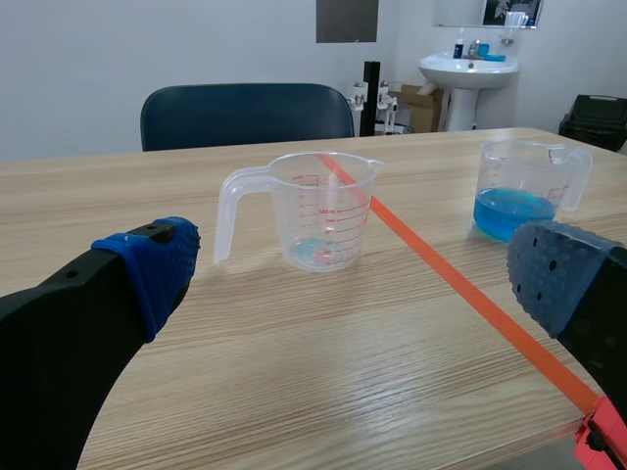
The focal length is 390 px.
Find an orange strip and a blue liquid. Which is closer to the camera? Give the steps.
Orange strip: pixel (569, 384), depth ≈ 23.9 cm
Blue liquid: pixel (502, 210), depth ≈ 38.5 cm
Depths: 23.9 < 38.5
Answer: orange strip
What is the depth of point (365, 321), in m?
0.29
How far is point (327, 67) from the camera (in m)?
2.21
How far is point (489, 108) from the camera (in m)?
2.58
